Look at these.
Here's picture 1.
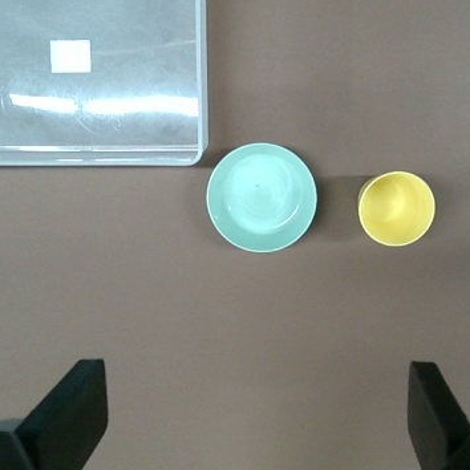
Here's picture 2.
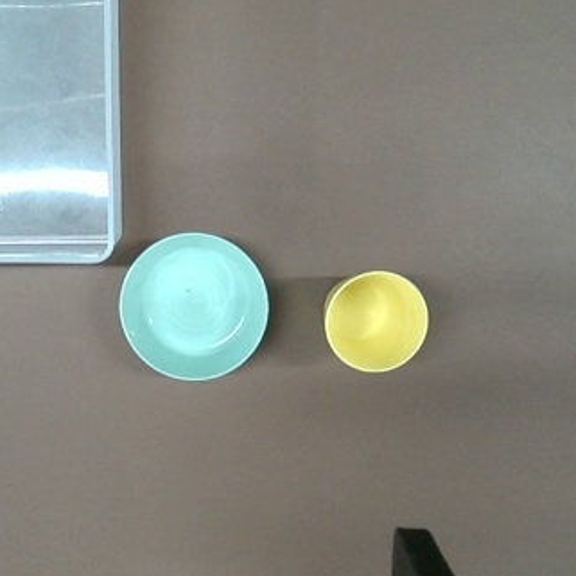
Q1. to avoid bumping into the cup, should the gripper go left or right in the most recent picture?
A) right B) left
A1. B

